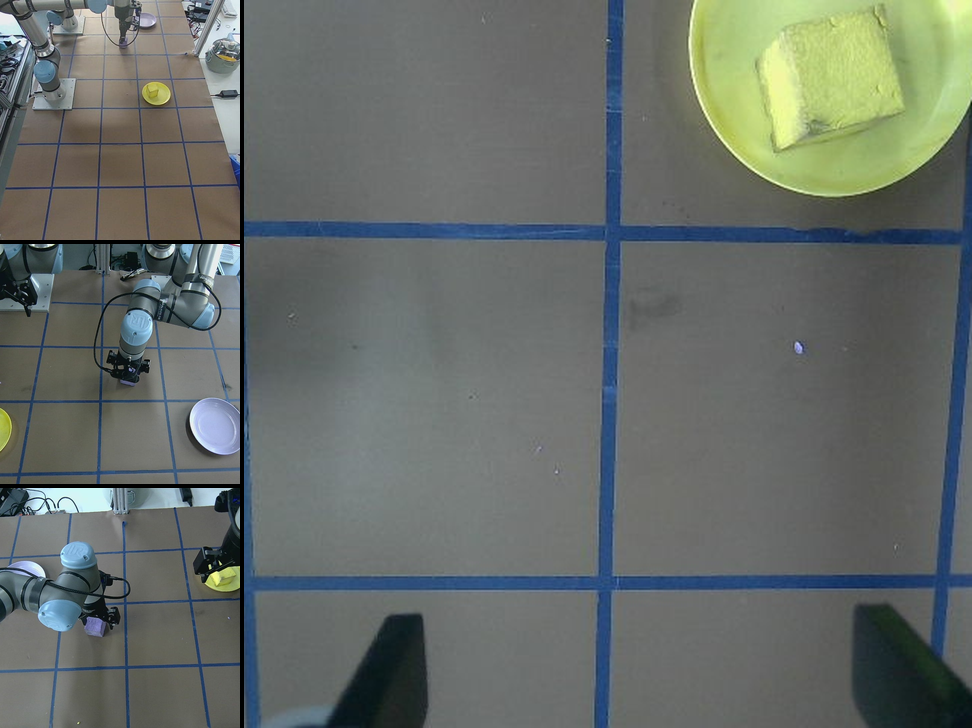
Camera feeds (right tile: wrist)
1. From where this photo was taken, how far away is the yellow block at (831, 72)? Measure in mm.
397 mm
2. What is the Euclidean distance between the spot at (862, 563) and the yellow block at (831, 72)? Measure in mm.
327 mm
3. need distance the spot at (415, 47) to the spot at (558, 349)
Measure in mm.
212 mm
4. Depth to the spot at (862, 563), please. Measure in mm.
503 mm
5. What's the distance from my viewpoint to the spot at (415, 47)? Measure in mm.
440 mm
